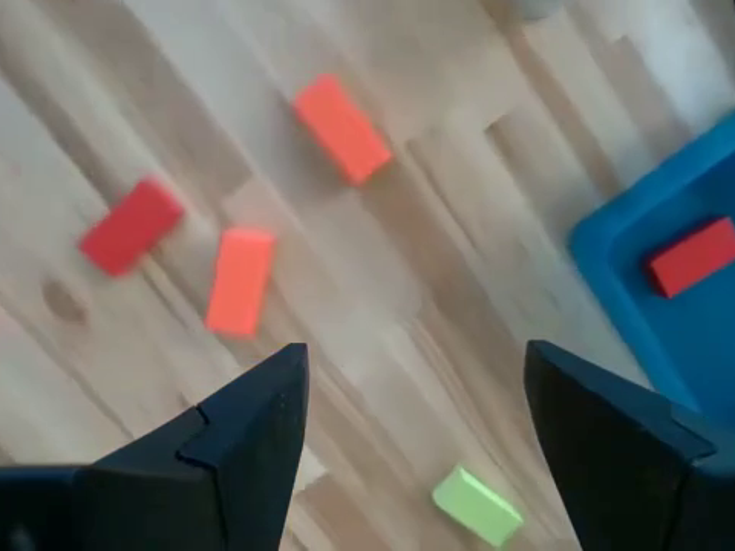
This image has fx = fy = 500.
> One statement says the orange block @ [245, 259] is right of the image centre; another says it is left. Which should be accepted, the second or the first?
The second.
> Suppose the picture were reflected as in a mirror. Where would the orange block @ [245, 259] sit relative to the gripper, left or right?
Right.
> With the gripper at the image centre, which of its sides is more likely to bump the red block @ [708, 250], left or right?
Right.
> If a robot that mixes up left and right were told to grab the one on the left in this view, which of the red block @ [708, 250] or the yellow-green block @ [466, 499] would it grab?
The red block.
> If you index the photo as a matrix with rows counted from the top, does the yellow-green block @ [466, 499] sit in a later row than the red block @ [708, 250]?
Yes.
